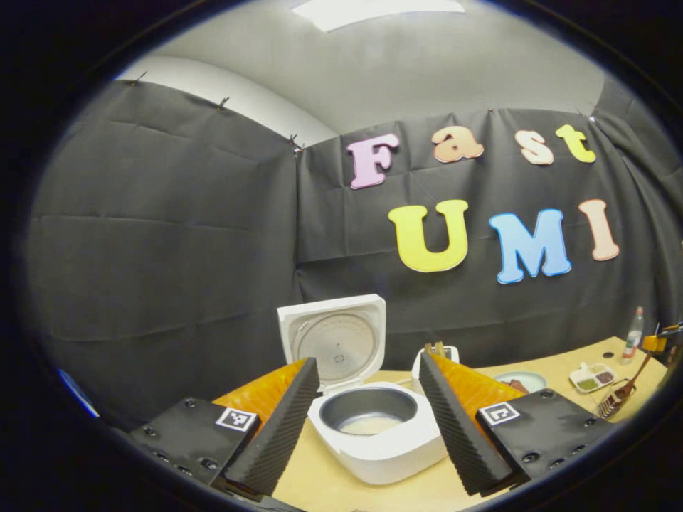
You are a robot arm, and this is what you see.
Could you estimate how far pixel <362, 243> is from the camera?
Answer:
approximately 1.087 m
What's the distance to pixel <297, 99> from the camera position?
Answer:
approximately 2.284 m
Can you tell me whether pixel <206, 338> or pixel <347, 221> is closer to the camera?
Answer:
pixel <206, 338>
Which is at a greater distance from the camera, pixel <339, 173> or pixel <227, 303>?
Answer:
pixel <339, 173>
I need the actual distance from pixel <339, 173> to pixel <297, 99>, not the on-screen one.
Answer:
approximately 2.158 m
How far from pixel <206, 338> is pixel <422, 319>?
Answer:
approximately 0.884 m
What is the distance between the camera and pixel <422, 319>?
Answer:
approximately 0.882 m
